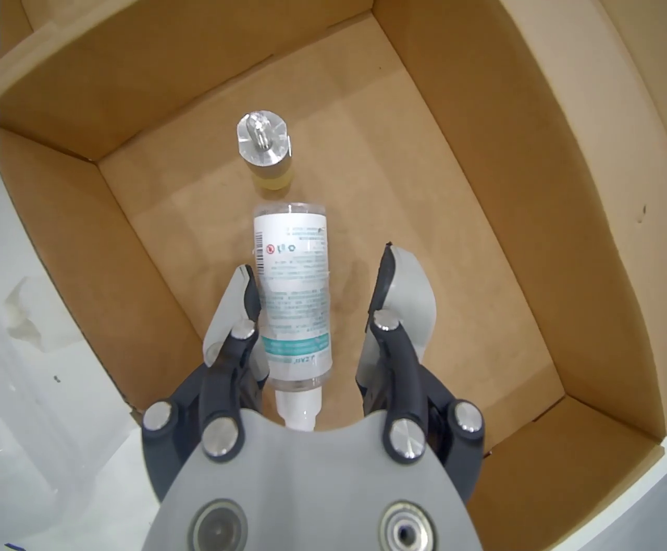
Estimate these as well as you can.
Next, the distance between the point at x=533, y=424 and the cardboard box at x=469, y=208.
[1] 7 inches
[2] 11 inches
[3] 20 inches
[1]
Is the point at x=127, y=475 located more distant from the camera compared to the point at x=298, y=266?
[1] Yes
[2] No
[1]
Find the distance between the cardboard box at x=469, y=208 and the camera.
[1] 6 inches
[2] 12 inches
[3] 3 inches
[1]
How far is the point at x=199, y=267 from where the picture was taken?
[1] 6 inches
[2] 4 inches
[1]
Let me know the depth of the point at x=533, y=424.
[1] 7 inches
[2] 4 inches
[1]
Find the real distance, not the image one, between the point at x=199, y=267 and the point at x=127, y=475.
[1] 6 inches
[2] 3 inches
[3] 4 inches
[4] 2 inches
[1]
